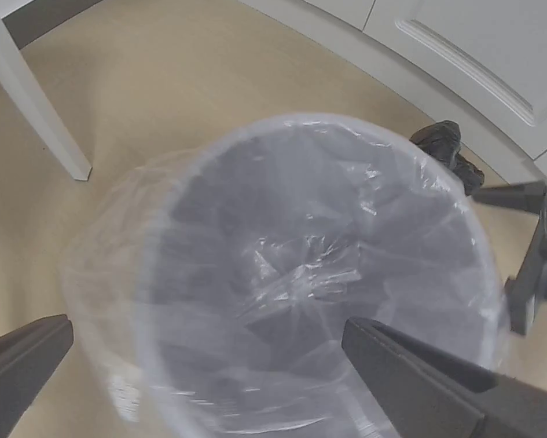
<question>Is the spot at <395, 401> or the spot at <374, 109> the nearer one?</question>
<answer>spot at <395, 401></answer>
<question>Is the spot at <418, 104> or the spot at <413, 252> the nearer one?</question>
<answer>spot at <413, 252></answer>
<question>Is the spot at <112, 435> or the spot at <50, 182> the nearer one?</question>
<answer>spot at <112, 435></answer>
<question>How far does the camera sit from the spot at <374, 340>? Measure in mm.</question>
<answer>88</answer>
